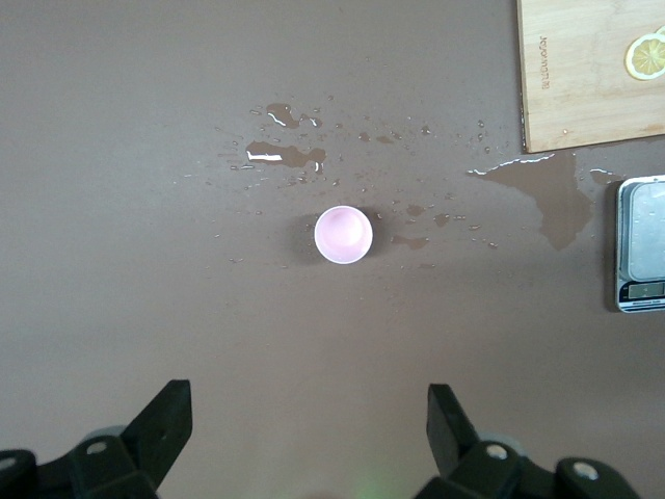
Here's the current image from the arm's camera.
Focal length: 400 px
Question: Locate the pink cup with one point.
Answer: (343, 234)

Question: which one closer to camera, the point at (496, 158) or the point at (169, 423)?
Answer: That's the point at (169, 423).

